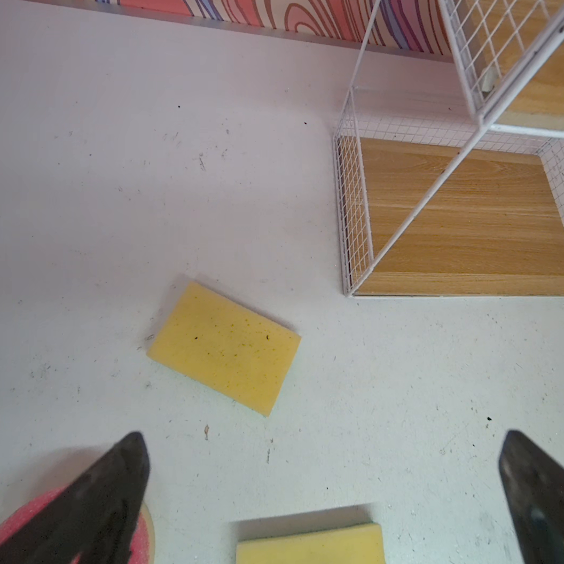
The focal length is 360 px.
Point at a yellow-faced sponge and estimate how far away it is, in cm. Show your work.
Location: (226, 346)
Endpoints: (158, 312), (286, 376)
Apparent size = √((286 − 158)² + (376 − 312)²) = 143 px
Real size ≈ 13.2 cm
Depth = focal length × real size ÷ apparent size = 360 × 13.2 ÷ 143 = 33.2 cm
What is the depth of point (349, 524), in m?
0.299
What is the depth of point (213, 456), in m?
0.298
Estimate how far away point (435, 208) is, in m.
0.427
